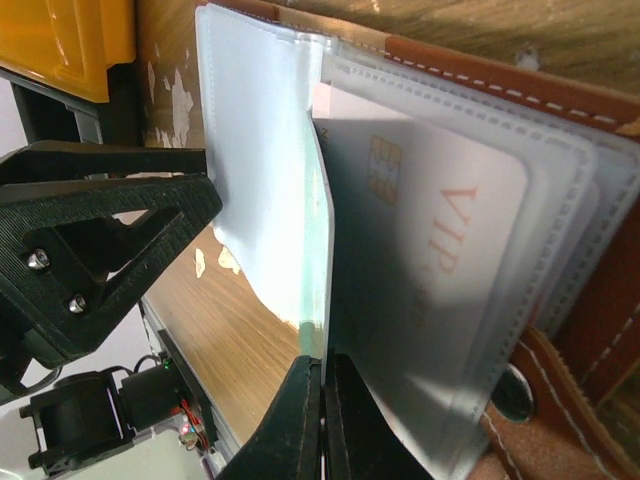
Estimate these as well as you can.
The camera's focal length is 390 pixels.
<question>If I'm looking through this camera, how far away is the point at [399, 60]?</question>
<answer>The camera is 7.0cm from the point at [399, 60].</answer>
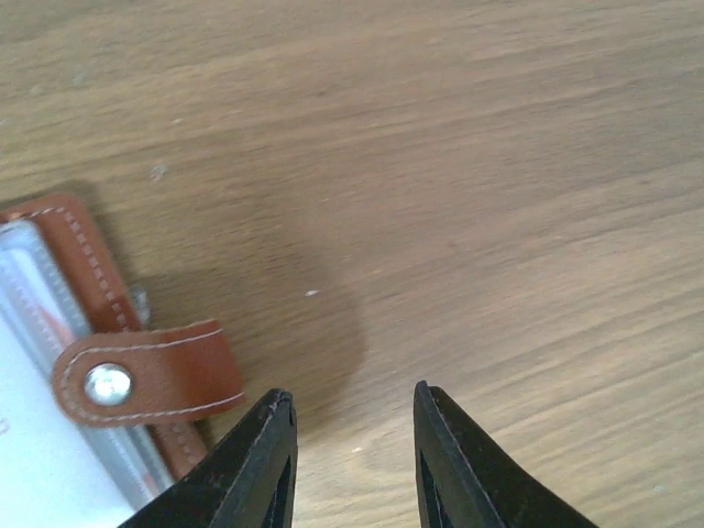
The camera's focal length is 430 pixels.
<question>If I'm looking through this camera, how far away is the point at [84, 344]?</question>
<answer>The camera is 9.4cm from the point at [84, 344].</answer>
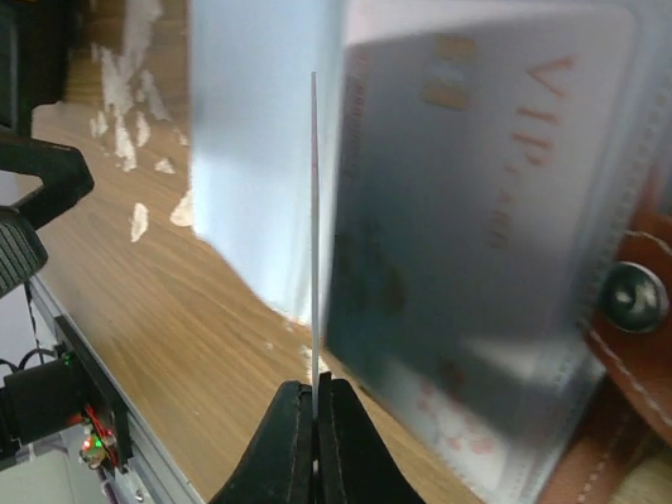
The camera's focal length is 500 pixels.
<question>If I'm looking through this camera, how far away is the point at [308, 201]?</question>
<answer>The camera is 12.7cm from the point at [308, 201].</answer>
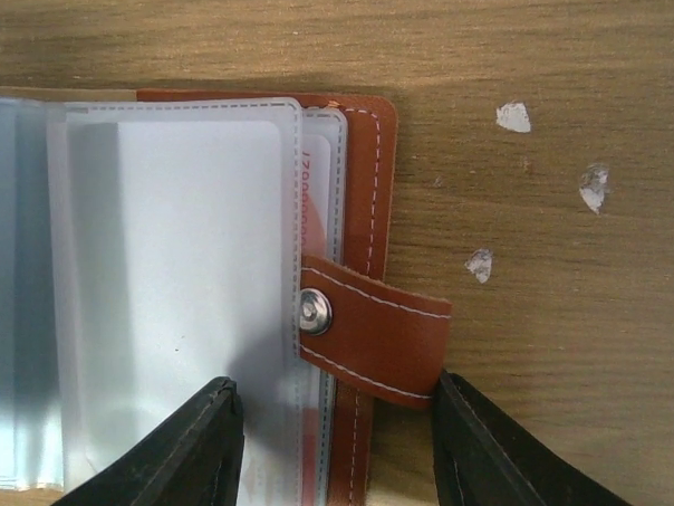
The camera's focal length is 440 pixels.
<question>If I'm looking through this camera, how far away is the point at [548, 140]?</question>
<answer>The camera is 8.9cm from the point at [548, 140].</answer>
